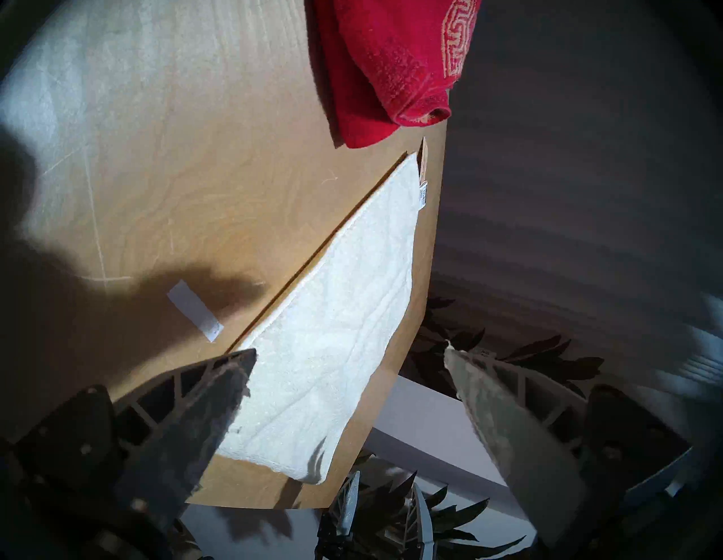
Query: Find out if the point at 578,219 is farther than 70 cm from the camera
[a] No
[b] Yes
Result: [b] Yes
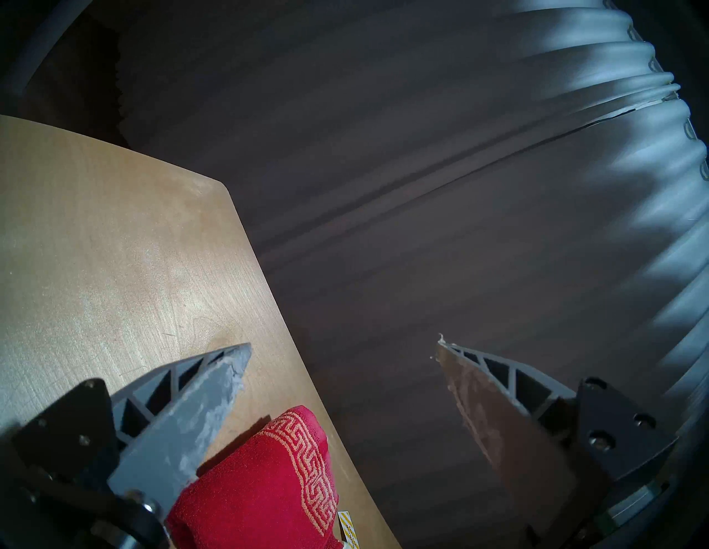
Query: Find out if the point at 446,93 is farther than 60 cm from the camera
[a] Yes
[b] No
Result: [a] Yes
